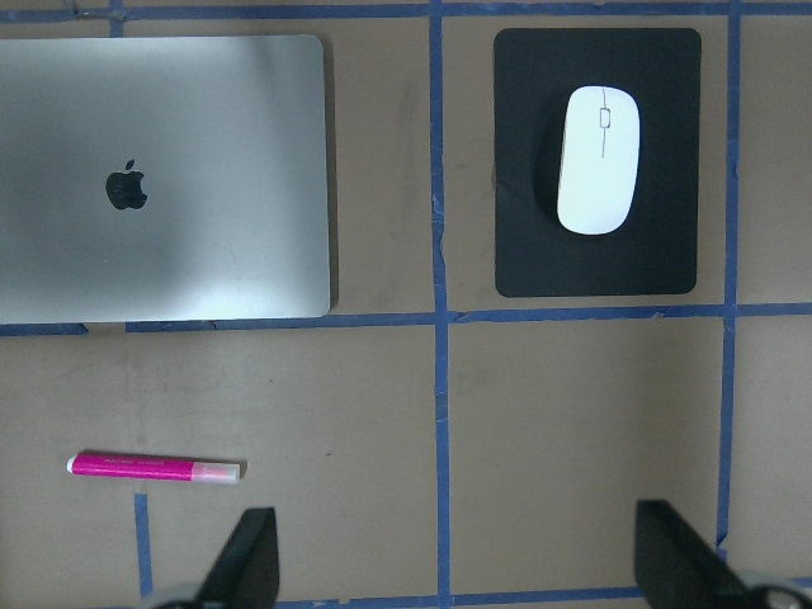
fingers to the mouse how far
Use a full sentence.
The gap between the jaw tips and the mouse is about 36.9 centimeters.
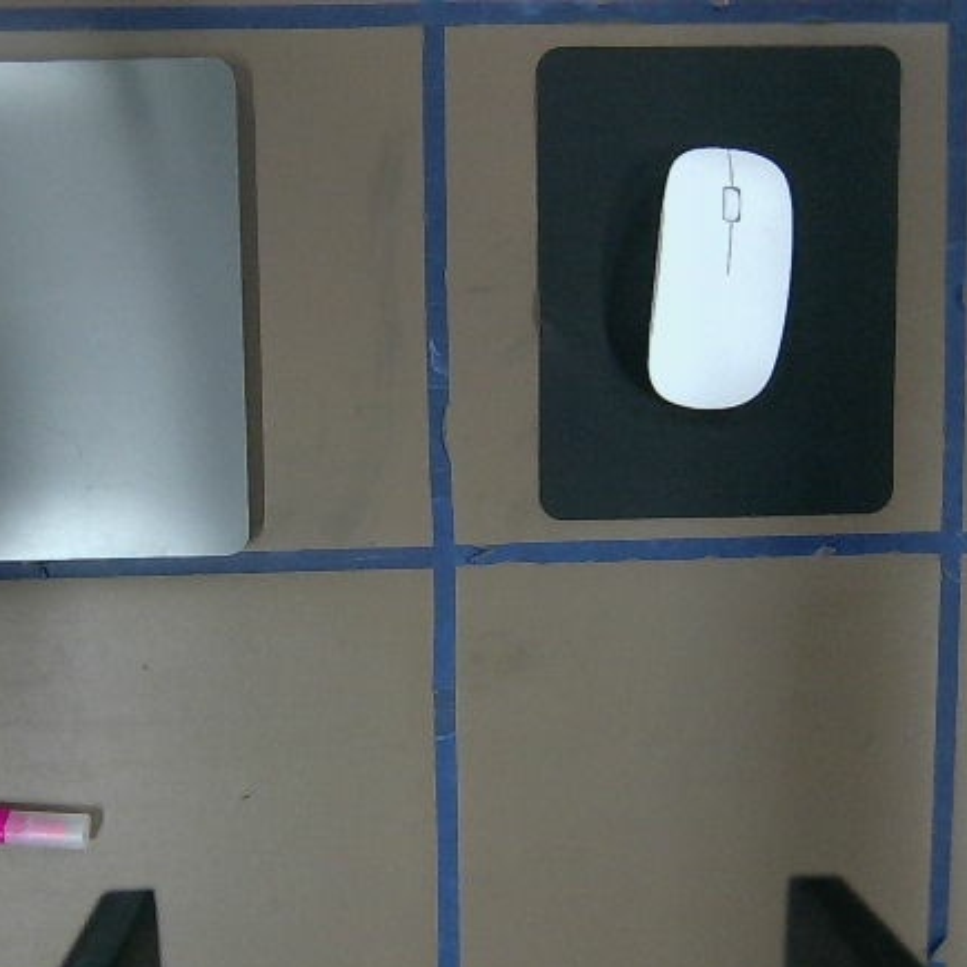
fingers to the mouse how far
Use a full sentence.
The gap between the jaw tips and the mouse is about 36.8 centimeters.
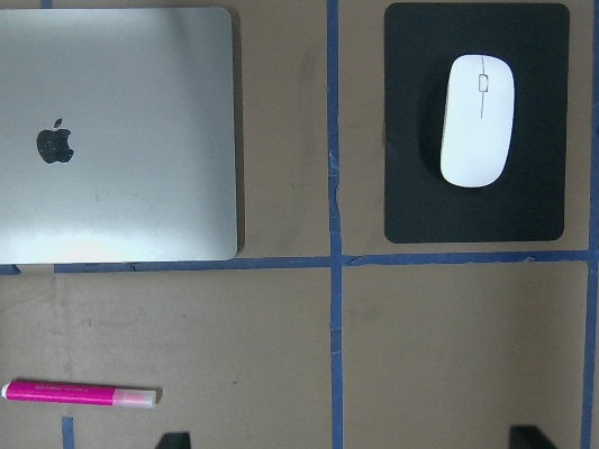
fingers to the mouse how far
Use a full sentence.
The gap between the jaw tips and the mouse is about 36.6 centimeters.
